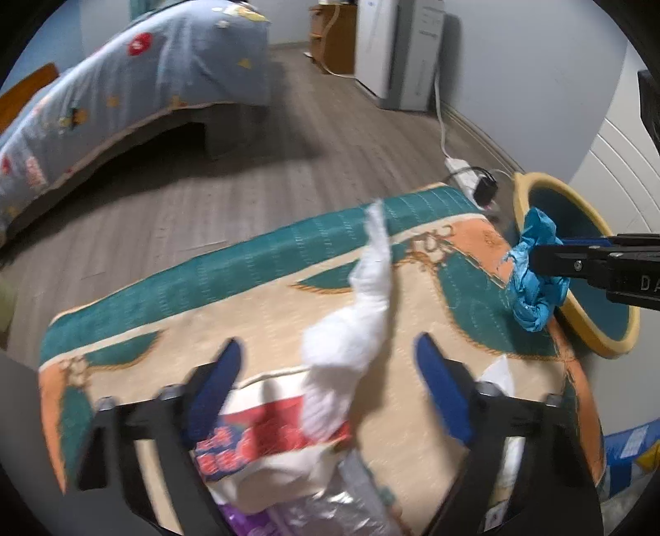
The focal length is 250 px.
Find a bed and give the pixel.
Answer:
[144,83]

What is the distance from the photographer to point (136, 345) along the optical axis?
144mm

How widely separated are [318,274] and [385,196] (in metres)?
0.47

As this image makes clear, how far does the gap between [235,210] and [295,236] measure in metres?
0.43

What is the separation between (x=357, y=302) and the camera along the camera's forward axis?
6.01 inches

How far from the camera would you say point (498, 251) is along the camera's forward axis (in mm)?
194

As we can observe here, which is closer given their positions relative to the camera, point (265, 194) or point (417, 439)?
point (417, 439)

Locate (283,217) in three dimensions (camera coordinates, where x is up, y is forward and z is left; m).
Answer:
(0.120, 0.541, 0.104)

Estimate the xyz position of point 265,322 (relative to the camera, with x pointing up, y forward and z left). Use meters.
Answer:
(-0.034, 0.164, 0.044)

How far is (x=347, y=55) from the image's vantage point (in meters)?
1.10

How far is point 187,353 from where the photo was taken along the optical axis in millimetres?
150

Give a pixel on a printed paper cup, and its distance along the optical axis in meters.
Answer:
(264, 433), 0.111 meters

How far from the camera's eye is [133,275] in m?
0.45

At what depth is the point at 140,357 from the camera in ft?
0.47

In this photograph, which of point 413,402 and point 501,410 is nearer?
point 501,410

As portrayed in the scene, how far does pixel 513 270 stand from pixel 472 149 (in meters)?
0.89

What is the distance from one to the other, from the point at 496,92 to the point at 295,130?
72.8cm

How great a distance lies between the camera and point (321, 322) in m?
0.14

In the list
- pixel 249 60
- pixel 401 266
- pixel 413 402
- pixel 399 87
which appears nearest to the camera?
pixel 413 402

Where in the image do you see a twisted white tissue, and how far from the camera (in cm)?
(359, 326), 13.6 cm
